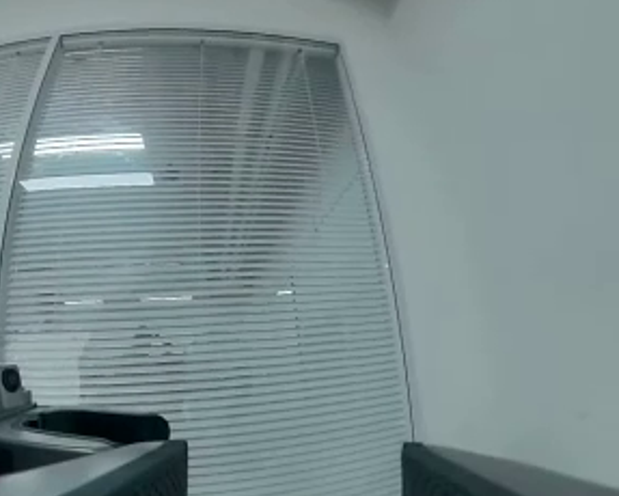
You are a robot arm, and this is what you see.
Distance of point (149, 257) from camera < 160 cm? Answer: yes
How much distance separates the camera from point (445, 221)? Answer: The camera is 101.0 cm from point (445, 221).
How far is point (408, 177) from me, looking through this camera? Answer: 108.3 cm from the camera.
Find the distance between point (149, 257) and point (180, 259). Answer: My estimate is 7.9 cm.
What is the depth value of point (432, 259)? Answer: It's about 98.7 cm away.
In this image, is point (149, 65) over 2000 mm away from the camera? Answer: no
